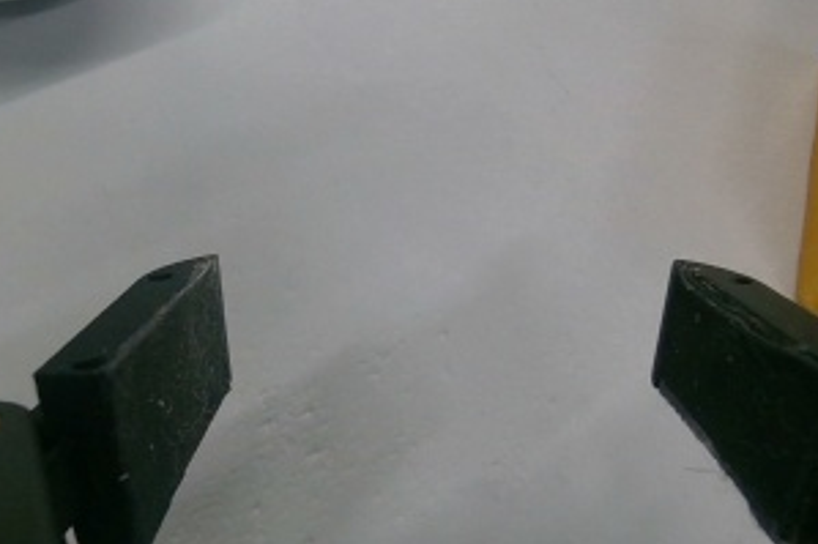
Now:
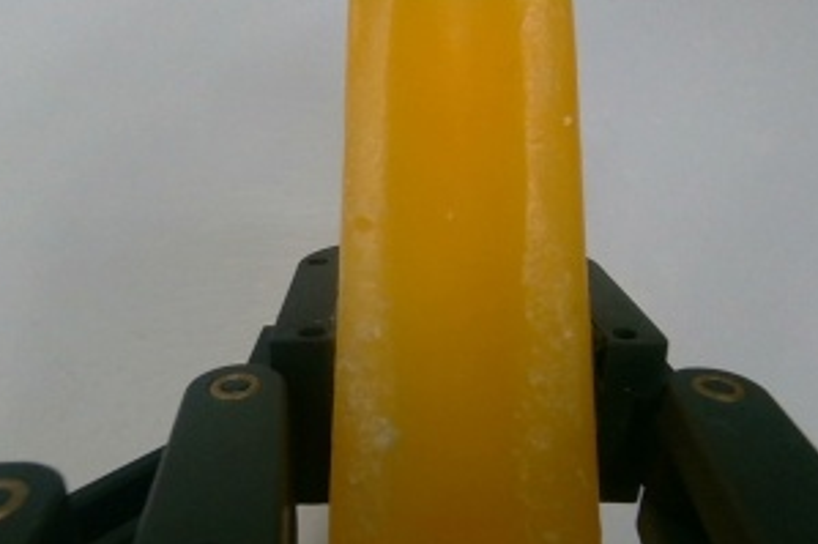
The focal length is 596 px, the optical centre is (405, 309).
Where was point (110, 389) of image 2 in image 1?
[587, 105]
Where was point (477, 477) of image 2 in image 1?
out of view
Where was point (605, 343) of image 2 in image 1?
on the gripper
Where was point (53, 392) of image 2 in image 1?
[544, 92]
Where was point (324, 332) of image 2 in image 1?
on the gripper
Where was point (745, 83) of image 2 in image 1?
out of view
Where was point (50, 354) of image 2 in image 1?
[544, 68]
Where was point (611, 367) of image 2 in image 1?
on the gripper
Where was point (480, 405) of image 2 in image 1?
out of view
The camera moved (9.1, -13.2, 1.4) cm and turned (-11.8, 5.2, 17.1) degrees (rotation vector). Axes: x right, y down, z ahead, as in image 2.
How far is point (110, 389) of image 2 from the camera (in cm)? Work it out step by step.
Match in image 1: (587, 105)
Lens distortion: small
Without the rotation = (587, 105) rotated by (11.8, -5.2, -17.1) degrees = (454, -80)
Disparity in y = -80 - 389 = -469 px
Pixels from centre = -80 - 309 = -389 px
Depth = (focal length * move down - pixels from centre * move ahead) / disparity = (596 * (-13.2) - (-389) * 1.4) / (-469) = (-7867.2 - (-544.6)) / (-469) = -7322.6 / (-469) = 15.6 cm
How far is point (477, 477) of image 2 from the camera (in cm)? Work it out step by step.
Match in image 1: out of view, so can't triangulate
Depth ≈ 6.9 cm
